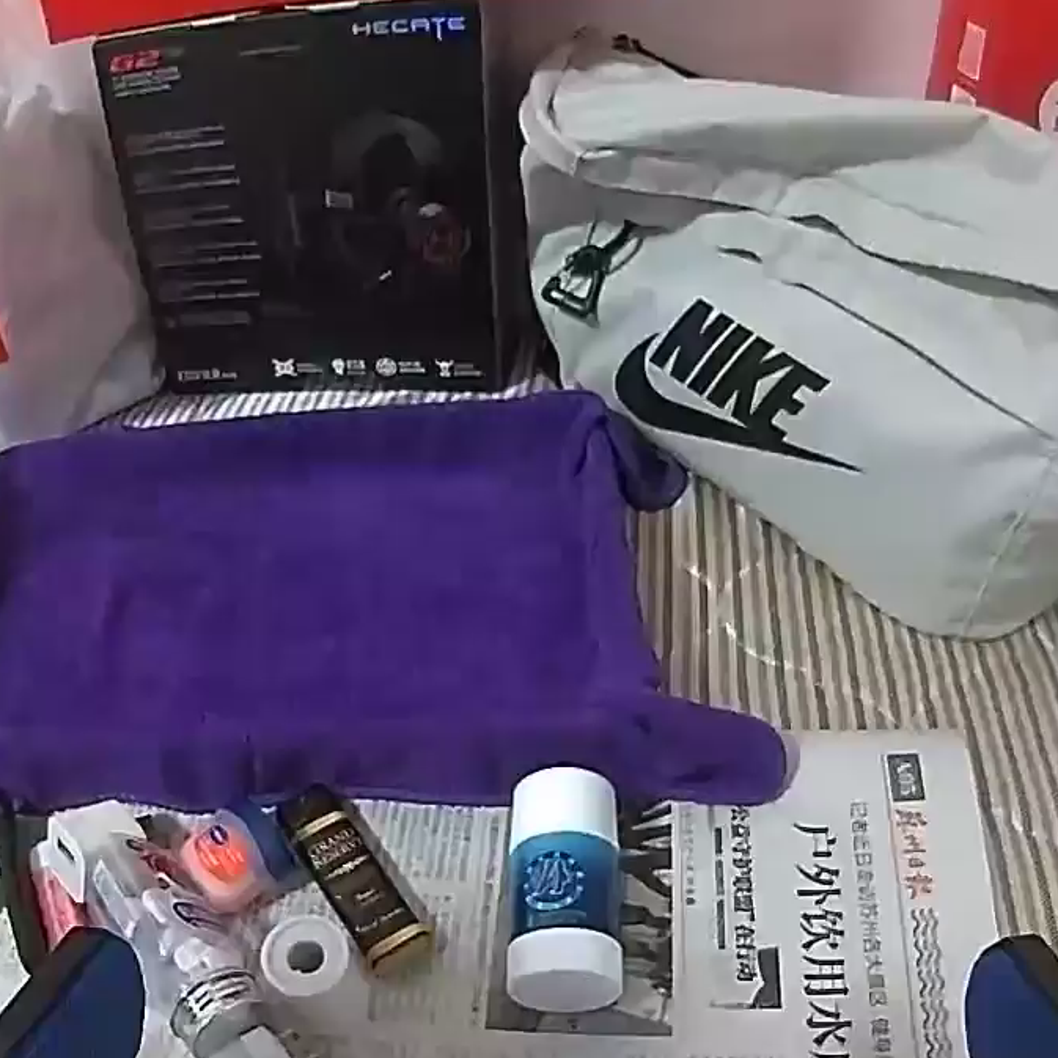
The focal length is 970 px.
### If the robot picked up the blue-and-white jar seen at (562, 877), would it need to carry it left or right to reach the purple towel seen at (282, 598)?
Left

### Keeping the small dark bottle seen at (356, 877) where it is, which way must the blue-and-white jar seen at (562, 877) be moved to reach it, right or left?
Left

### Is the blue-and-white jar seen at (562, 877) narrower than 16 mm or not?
No

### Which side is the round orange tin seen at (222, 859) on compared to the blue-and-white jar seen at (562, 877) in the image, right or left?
Left

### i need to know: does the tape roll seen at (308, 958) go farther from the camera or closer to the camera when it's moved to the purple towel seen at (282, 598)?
Farther

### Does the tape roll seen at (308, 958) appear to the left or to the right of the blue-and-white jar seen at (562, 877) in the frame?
Left

